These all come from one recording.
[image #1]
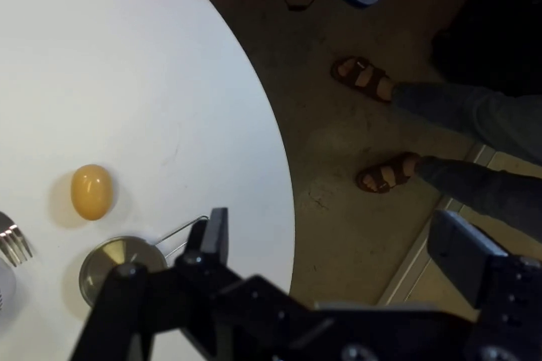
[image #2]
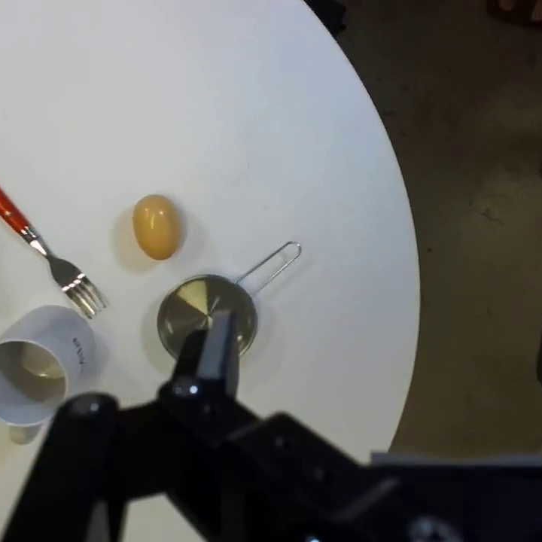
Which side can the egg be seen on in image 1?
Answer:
left
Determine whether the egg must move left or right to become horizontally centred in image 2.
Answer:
right
